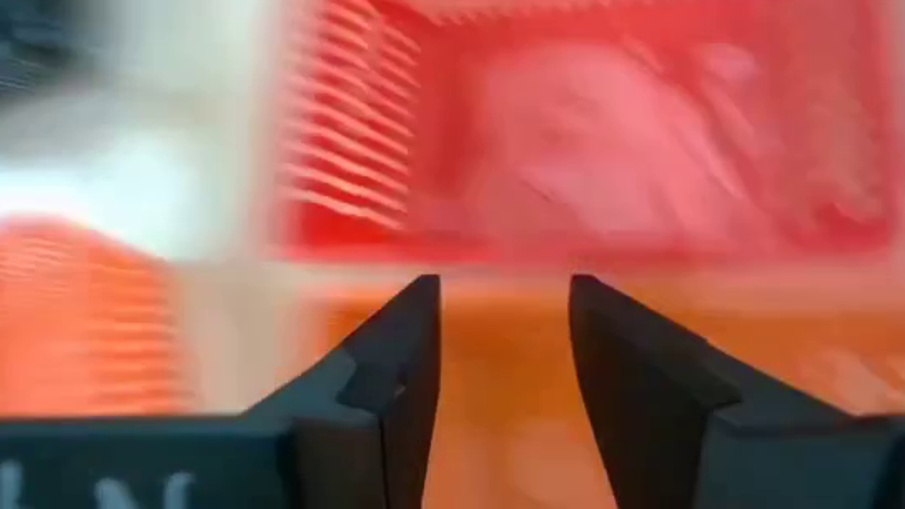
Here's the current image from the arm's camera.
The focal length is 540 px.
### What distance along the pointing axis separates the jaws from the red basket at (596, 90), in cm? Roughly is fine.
10 cm

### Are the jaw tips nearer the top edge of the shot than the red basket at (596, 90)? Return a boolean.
false

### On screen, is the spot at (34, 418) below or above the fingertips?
below

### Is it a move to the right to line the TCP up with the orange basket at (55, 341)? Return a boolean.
false

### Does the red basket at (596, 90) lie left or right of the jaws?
right

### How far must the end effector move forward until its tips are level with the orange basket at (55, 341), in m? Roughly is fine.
0.11 m

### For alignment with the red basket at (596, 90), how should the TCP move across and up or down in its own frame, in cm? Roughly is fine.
right by 4 cm, up by 3 cm

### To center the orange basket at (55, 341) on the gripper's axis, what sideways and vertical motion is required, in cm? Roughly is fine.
left by 19 cm, down by 8 cm

